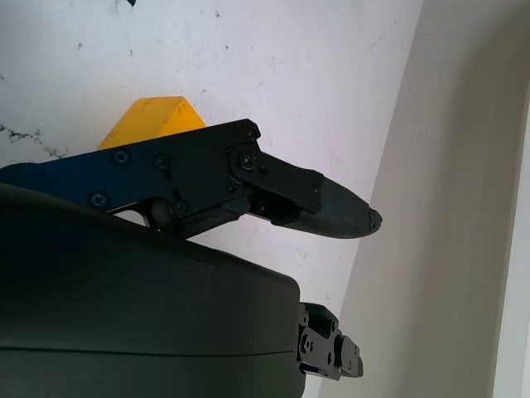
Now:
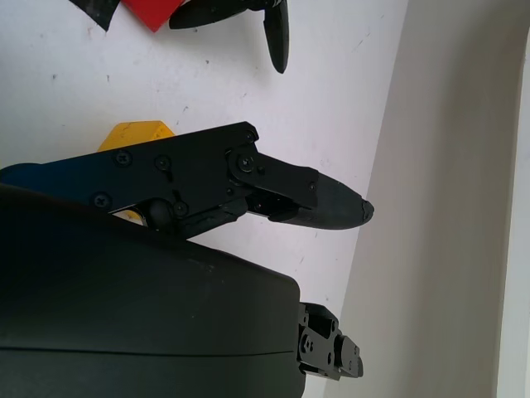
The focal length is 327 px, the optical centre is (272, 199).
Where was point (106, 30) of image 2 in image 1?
[132, 4]
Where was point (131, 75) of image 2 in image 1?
[153, 53]
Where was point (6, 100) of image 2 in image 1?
[32, 65]
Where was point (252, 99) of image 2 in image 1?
[267, 88]
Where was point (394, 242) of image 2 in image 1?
[396, 245]
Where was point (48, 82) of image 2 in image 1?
[73, 51]
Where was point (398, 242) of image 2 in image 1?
[400, 245]
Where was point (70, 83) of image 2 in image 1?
[95, 54]
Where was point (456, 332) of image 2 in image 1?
[455, 337]
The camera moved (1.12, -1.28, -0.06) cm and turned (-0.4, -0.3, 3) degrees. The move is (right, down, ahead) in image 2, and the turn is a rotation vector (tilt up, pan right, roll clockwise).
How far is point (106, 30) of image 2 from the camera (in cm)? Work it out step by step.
Match in image 1: (132, 4)
Lens distortion: small
Corrected for the turn = (132, 4) rotated by (0.4, 0.3, -3) degrees = (123, 9)
Shift in y = 9 - 30 = -21 px
Pixels from centre = 9 - 199 = -190 px
Depth = (focal length · move down - pixels from centre · move ahead) / shift = (327 · (-1.28) - (-190) · (-0.06)) / (-21) = (-418.56 - 11.4) / (-21) = -429.96 / (-21) = 20.5 cm
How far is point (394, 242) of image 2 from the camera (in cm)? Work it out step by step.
Match in image 1: (396, 245)
Lens distortion: small
Corrected for the turn = (396, 245) rotated by (0.4, 0.3, -3) degrees = (400, 236)
Shift in x = 400 - 394 = 6 px, too small to triangulate
Depth ≈ 65.8 cm
